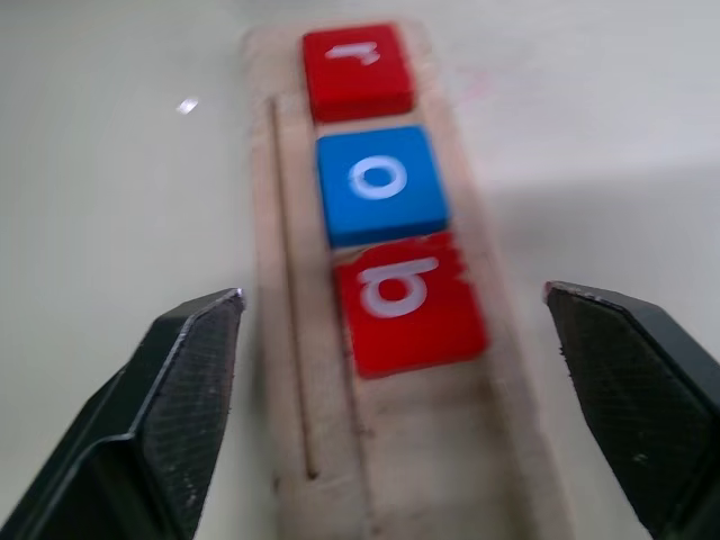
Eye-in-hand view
Input: I'm curious how wide the blue block at pixel (380, 188) is. Answer in centimeters.
Output: 3.2 centimetres
Input: distance camera the blue block at pixel (380, 188)
Answer in centimeters.
Output: 11.9 centimetres
Input: distance from camera to the pale wooden tray at pixel (433, 452) in centimeters?
Output: 9.8 centimetres
